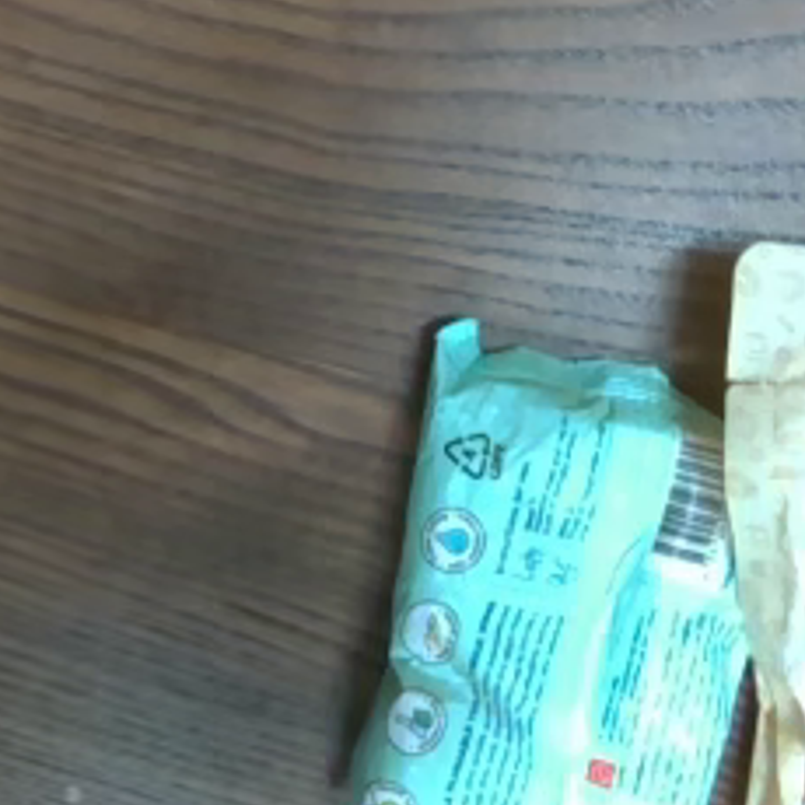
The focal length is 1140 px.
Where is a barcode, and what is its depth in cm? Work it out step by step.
Location: (687, 537)
Edges: (691, 435), (691, 561)
Size in pixels = 561 − 435 = 126 px
Real size ≈ 2.5 cm
Depth = focal length × real size / size in pixels = 1140 × 2.5 / 126 = 22.6 cm
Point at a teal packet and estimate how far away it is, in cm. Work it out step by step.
Location: (540, 754)
Edges: (396, 623), (732, 689)
Size in pixels = √((732 − 396)² + (689 − 623)²) = 342 px
Real size ≈ 6.9 cm
Depth = focal length × real size / size in pixels = 1140 × 6.9 / 342 = 23.0 cm
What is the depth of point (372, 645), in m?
0.255
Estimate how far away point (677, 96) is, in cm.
24.1
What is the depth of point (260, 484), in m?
0.254
